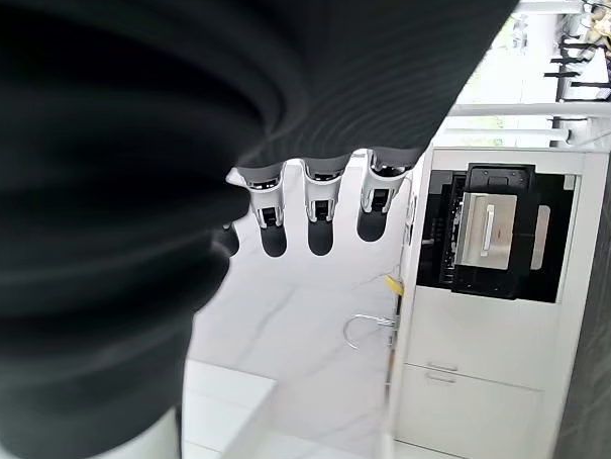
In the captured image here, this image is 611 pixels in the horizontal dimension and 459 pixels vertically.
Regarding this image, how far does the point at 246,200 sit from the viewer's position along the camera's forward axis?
77 mm

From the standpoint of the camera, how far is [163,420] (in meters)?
0.074

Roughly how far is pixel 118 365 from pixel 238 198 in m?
0.044

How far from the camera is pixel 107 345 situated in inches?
2.32

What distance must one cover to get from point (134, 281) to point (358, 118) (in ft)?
0.221

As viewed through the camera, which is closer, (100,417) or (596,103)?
(100,417)

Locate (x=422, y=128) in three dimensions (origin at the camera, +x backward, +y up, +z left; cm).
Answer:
(-9.5, 2.9, -3.4)

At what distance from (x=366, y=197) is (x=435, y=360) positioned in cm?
145.3

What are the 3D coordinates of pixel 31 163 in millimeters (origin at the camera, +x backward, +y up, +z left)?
(-48, 10, 43)

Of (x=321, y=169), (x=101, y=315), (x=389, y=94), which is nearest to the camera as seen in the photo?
(x=101, y=315)

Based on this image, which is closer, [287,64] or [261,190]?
[287,64]

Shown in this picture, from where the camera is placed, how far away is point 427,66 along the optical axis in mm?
75

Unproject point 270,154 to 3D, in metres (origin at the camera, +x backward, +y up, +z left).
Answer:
(-0.095, 0.022, 0.011)

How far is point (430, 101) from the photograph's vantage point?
0.280 ft

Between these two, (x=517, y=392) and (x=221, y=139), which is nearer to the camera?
(x=221, y=139)

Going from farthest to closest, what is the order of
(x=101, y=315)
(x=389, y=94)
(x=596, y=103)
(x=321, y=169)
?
(x=596, y=103) > (x=321, y=169) > (x=389, y=94) > (x=101, y=315)

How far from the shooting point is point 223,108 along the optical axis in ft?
0.198

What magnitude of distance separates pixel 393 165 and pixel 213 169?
7.8 centimetres

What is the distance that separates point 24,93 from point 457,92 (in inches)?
3.52

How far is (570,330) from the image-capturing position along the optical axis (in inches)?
52.28

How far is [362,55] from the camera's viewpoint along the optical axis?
0.069m

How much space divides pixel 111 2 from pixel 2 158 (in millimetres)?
28

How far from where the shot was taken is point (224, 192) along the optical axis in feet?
0.229
